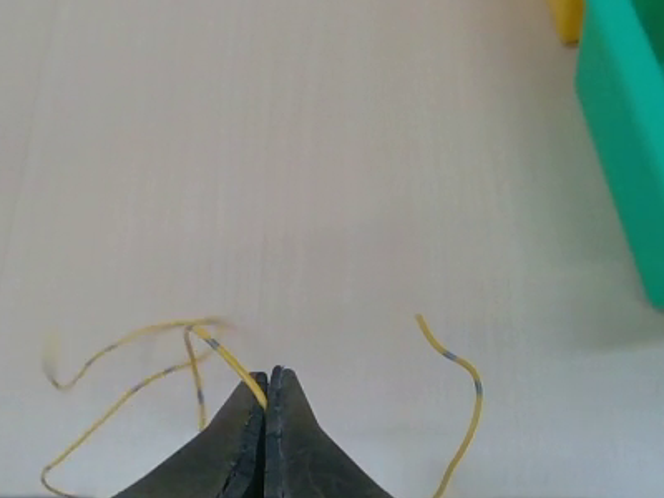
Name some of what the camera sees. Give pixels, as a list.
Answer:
- yellow wire (151, 327)

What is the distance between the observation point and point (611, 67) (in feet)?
0.668

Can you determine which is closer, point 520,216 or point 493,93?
point 520,216

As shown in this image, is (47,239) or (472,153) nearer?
(472,153)

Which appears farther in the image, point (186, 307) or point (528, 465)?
point (186, 307)

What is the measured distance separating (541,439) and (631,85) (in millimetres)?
118

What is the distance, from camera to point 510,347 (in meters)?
0.244

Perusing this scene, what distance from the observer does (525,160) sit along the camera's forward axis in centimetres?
27.5

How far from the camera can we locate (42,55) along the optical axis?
37.6 cm

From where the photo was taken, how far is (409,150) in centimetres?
29.0

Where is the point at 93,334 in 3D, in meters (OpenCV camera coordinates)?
(-0.108, 0.039, 0.289)

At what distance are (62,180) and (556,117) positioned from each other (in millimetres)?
237

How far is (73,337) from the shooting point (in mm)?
291

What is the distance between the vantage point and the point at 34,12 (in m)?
0.393

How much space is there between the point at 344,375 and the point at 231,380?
4.7cm

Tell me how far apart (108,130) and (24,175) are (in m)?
0.052

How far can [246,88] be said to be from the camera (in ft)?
1.073

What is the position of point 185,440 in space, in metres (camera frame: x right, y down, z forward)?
(-0.060, 0.078, 0.258)
